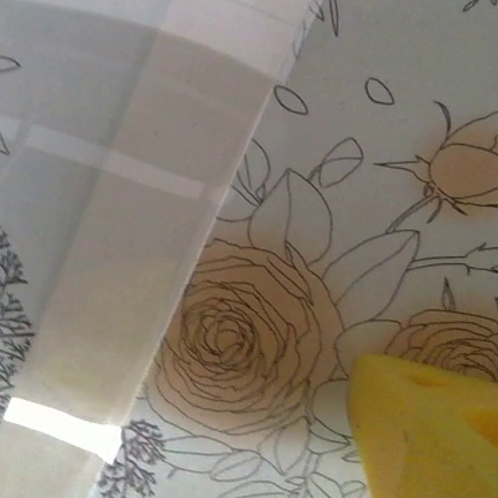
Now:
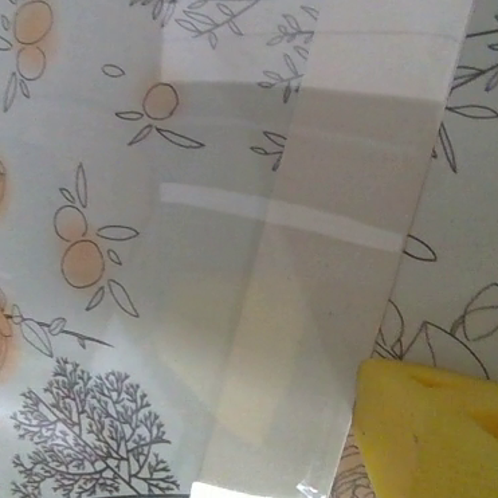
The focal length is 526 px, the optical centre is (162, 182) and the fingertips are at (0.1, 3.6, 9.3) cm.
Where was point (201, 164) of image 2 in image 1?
out of view
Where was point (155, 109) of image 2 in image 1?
out of view
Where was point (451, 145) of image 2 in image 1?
[337, 9]
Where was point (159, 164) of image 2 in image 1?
out of view
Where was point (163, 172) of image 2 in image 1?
[55, 3]
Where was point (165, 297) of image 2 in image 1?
[39, 135]
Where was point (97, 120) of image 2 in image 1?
out of view
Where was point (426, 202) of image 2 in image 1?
[307, 59]
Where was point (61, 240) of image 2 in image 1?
out of view
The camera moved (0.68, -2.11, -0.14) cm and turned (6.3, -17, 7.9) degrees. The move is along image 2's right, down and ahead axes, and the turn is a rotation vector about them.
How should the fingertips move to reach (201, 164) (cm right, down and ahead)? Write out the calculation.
Match in image 1: out of view, so can't triangulate
Depth: about 10.9 cm
Right of the camera = (x - centre x) * depth / focal length = (201 - 162) * 10.9 / 526 = 0.8 cm
Down from the camera = (y - centre y) * depth / focal length = (164 - 182) * 10.9 / 526 = -0.4 cm
Offset = (right, down, depth) - fingertips = (0.8, -0.4, 10.9) - (0.1, 3.6, 9.3) = (0.7, -4.0, 1.6) cm
Would closing now pinch that exact spot? no
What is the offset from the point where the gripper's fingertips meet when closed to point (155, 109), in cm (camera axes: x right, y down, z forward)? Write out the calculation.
Match in image 1: out of view, so can't triangulate
Depth: about 11.4 cm
Right of the camera = (x - centre x) * depth / focal length = (155 - 162) * 11.4 / 526 = -0.2 cm
Down from the camera = (y - centre y) * depth / focal length = (109 - 182) * 11.4 / 526 = -1.6 cm
Offset = (right, down, depth) - fingertips = (-0.2, -1.6, 11.4) - (0.1, 3.6, 9.3) = (-0.3, -5.2, 2.1) cm
Would closing now pinch that exact spot? no
